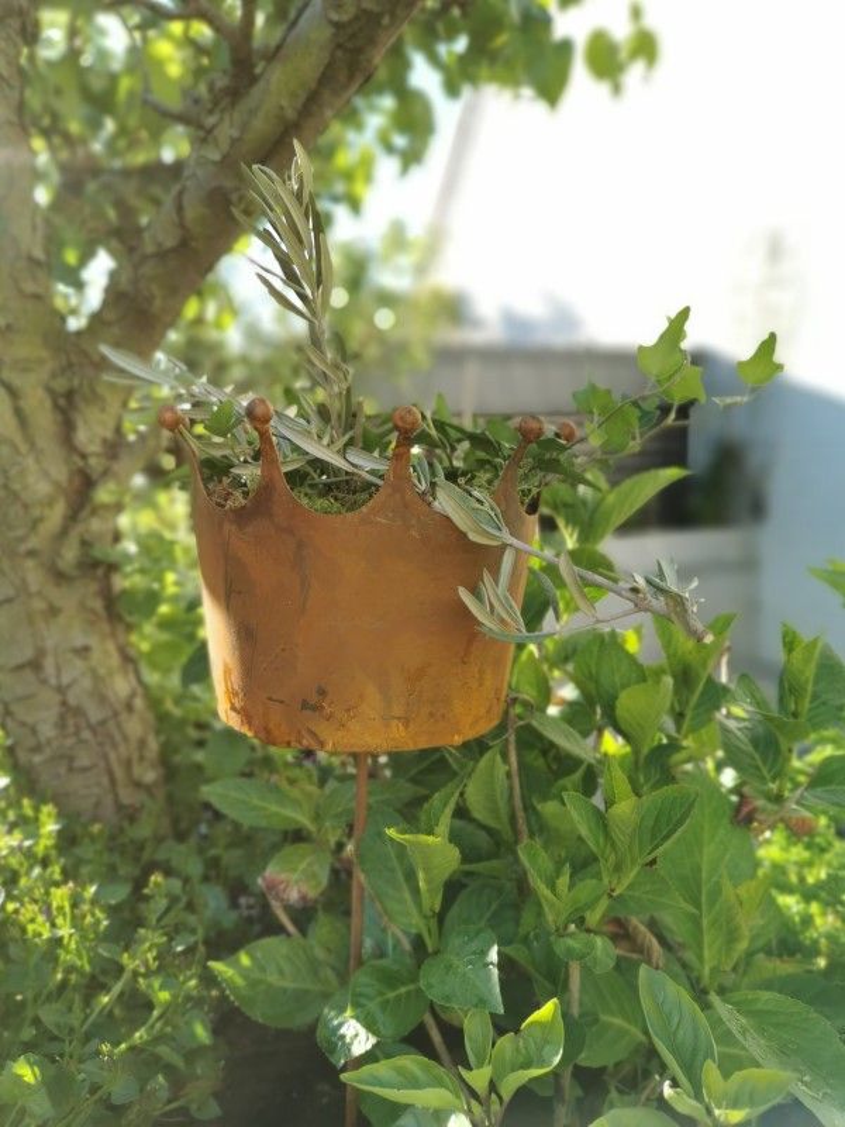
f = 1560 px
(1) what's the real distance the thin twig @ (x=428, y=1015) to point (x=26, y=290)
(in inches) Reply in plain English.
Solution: About 23.1 inches, straight-line.
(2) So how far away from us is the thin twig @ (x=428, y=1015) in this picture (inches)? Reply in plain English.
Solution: About 35.5 inches from the camera.
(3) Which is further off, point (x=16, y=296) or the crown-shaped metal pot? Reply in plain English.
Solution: Point (x=16, y=296) is deeper.
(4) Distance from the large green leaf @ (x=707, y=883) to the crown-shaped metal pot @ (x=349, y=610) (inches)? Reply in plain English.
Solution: Estimated: 10.7 inches.
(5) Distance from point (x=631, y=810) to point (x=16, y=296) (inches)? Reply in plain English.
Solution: The distance is about 23.3 inches.
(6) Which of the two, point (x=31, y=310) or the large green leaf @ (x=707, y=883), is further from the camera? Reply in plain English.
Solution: Point (x=31, y=310) is further away.
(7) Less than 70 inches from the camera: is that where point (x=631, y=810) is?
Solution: Yes.
